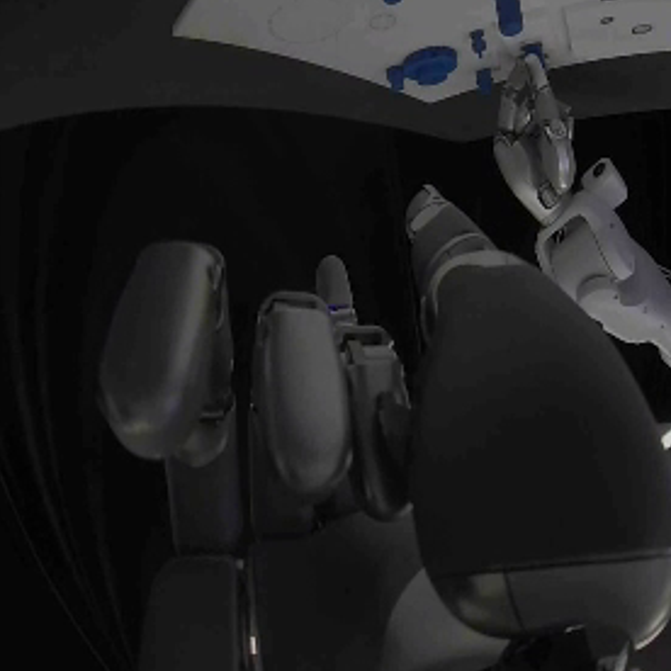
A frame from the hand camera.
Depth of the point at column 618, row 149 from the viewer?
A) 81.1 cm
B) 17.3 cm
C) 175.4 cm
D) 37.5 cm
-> A
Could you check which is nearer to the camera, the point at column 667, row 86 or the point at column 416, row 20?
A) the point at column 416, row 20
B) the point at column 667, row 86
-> A
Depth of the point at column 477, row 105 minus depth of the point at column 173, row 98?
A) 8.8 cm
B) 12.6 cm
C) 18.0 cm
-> C
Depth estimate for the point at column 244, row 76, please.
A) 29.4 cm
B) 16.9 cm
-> A
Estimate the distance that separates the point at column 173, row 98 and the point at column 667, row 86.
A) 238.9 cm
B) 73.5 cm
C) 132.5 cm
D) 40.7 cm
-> B
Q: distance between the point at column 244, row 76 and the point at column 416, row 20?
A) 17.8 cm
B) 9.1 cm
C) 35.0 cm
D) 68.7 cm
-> A
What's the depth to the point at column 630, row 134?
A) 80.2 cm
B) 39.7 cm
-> A
